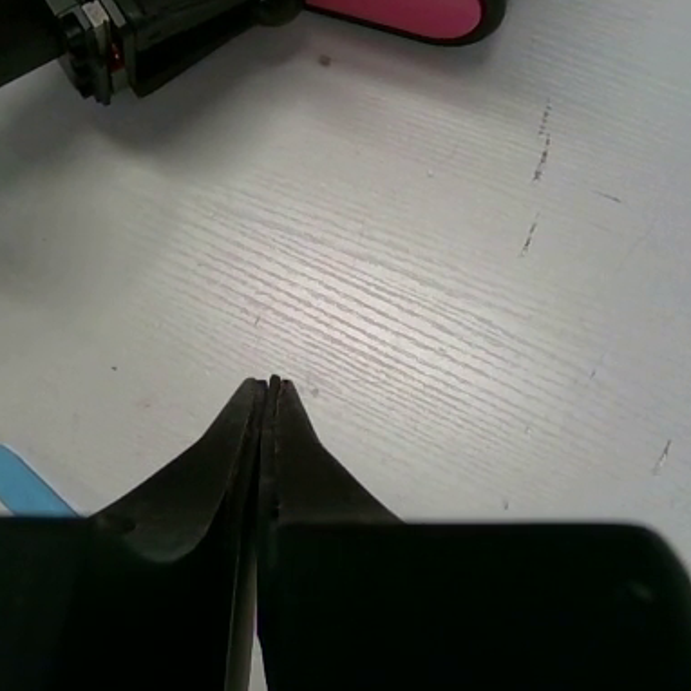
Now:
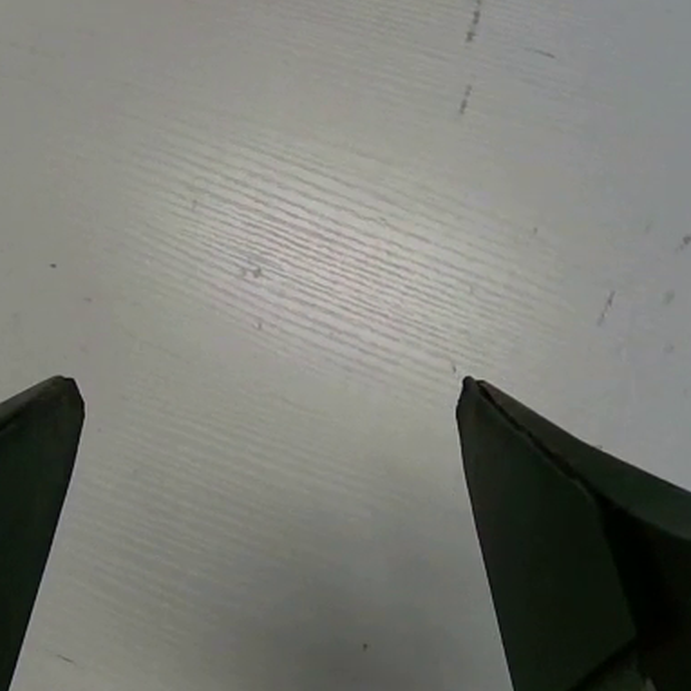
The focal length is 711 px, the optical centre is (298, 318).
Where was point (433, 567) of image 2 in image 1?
out of view
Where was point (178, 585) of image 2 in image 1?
out of view
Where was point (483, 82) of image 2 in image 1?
[548, 221]
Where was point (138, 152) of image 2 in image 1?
[205, 263]
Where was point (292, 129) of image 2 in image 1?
[357, 253]
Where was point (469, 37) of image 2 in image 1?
[536, 175]
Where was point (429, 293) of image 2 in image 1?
[484, 428]
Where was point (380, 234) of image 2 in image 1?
[439, 364]
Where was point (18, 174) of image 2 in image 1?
[87, 275]
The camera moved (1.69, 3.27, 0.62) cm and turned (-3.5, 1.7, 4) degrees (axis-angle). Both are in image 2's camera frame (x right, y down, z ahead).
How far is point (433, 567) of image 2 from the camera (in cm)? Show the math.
Same point in image 1: out of view, so can't triangulate
Depth by eye ≈ 27.7 cm
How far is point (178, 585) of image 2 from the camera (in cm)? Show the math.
Same point in image 1: out of view, so can't triangulate
Depth by eye ≈ 28.8 cm
